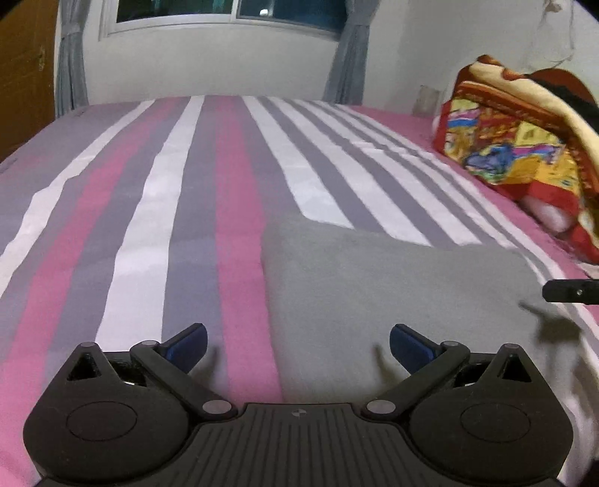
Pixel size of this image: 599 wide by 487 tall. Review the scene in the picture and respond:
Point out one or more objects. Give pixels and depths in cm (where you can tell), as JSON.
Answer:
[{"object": "pink-and-grey striped bed", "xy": [187, 195], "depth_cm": 30.2}, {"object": "folded grey fleece pants", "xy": [393, 284], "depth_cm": 21.7}, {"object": "window", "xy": [232, 9]}]

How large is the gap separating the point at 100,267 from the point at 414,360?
23.9cm

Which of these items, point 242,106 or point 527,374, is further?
point 242,106

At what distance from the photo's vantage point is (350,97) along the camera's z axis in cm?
165.2

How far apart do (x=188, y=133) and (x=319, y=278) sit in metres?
0.459

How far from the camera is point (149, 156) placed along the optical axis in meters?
0.383

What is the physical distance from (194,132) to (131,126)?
19.7 centimetres

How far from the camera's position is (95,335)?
141 mm

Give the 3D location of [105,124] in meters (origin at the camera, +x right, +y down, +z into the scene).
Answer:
(-0.525, -0.353, 0.519)

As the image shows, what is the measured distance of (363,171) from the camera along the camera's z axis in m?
0.458

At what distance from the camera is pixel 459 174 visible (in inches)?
24.32

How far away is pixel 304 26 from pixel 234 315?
1922 mm

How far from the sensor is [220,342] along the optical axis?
0.167 metres

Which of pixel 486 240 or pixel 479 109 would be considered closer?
pixel 486 240

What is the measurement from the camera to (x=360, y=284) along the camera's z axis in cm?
21.3

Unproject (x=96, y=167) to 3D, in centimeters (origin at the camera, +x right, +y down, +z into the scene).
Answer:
(-33.6, -14.8, 33.4)

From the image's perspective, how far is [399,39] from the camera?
1.518 metres

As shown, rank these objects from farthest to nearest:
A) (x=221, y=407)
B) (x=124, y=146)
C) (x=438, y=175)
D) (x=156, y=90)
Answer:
1. (x=156, y=90)
2. (x=438, y=175)
3. (x=124, y=146)
4. (x=221, y=407)
